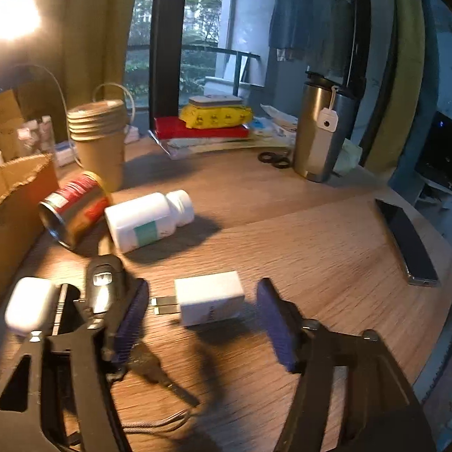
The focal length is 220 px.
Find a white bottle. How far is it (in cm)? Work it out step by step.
Pixel: (149, 219)
Edges: (143, 196), (159, 239)
Span in the image = √((159 − 143)² + (239 − 196)²) = 46 px
Physical span ≈ 4.0 cm
Depth = focal length × physical span ÷ span in the image = 220 × 4.0 ÷ 46 = 19.1 cm
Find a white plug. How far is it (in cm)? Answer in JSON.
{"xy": [213, 300], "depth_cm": 12.3}
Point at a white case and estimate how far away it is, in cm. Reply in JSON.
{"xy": [29, 304], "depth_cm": 11.5}
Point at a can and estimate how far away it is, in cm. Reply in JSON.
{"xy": [75, 212], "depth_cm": 16.9}
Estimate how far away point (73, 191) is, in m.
0.173
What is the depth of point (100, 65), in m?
0.318
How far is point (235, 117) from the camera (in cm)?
38.1
